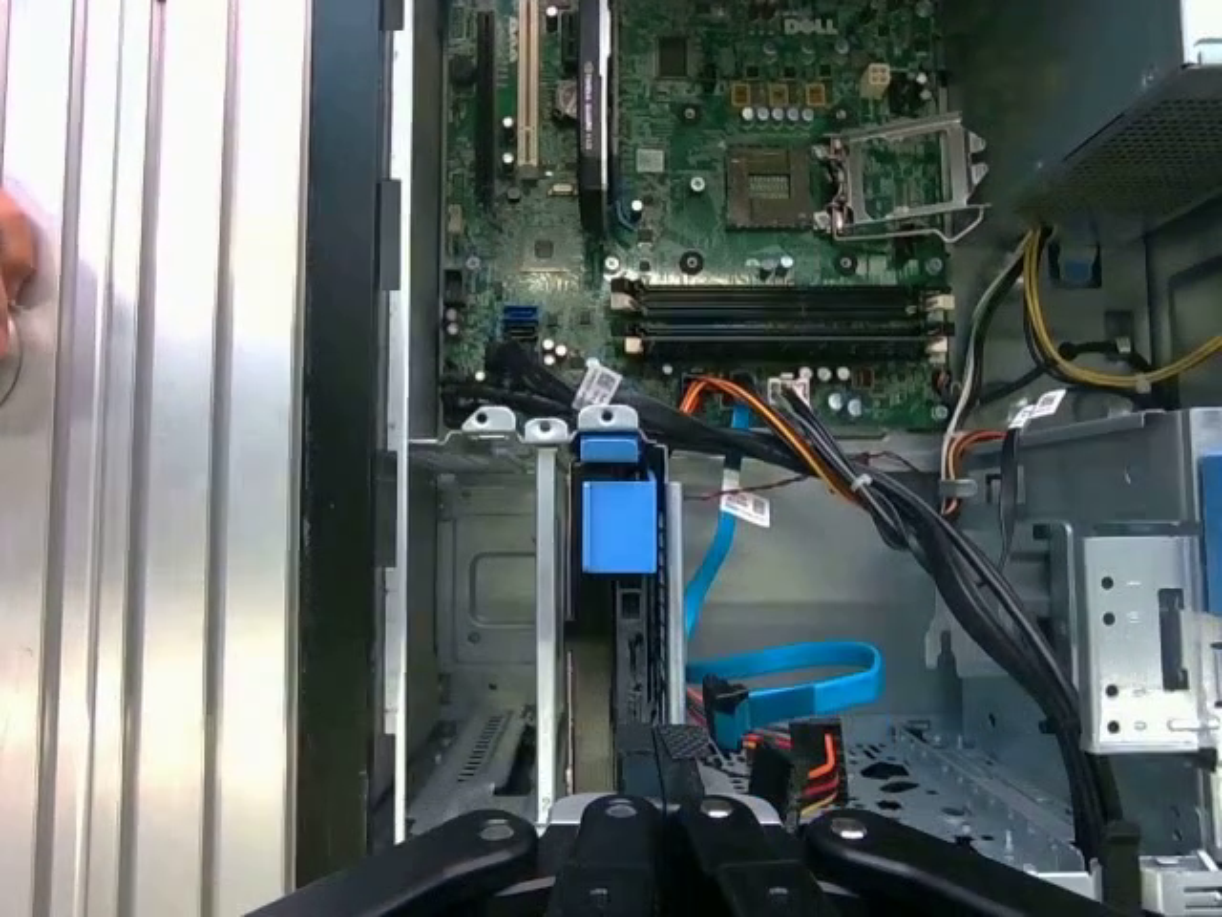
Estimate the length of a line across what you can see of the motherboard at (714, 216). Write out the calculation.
True span ≈ 21.6 cm
Opposite edges: (445, 216), (902, 216)
Span in pixels = 902 - 445 = 457 px
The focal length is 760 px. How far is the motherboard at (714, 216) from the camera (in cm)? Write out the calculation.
Distance from the camera = focal length · true span / span in pixels = 760 · 21.6 / 457 = 35.9 cm
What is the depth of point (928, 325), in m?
0.351
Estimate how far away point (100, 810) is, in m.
0.363
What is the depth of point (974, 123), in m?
0.354
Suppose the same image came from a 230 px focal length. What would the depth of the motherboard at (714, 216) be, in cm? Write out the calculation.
Distance from the camera = focal length · true span / span in pixels = 230 · 21.6 / 457 = 10.9 cm
